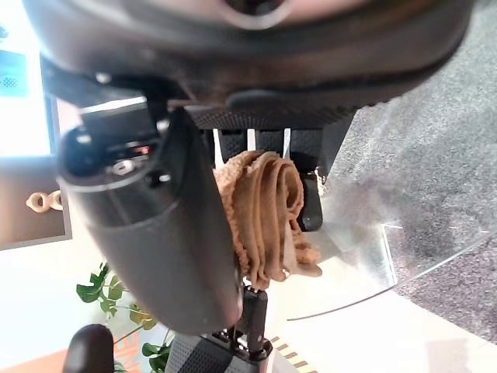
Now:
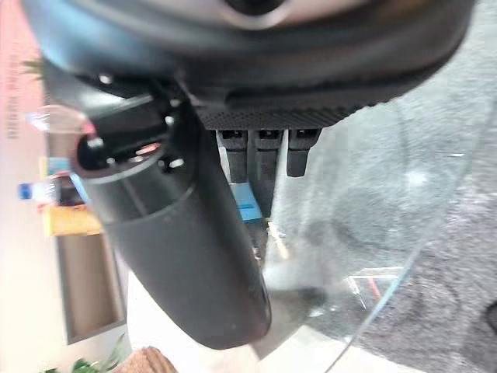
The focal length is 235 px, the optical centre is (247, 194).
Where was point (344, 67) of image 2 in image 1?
on the gripper
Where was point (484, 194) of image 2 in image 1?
out of view
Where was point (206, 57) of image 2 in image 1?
on the gripper
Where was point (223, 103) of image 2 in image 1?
on the gripper
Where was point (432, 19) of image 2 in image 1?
on the gripper
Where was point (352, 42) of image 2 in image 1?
on the gripper
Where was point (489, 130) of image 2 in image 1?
out of view
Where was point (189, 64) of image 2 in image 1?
on the gripper
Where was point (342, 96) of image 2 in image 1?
on the gripper
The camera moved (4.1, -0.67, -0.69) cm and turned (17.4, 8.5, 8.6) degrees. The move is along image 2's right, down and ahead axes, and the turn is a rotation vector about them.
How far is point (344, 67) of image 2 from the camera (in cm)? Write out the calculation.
Same point in image 1: it moves with the camera, so can't triangulate
Estimated depth ≈ 4.8 cm
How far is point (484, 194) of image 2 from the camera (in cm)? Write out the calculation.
Same point in image 1: out of view, so can't triangulate
Estimated depth ≈ 42.1 cm
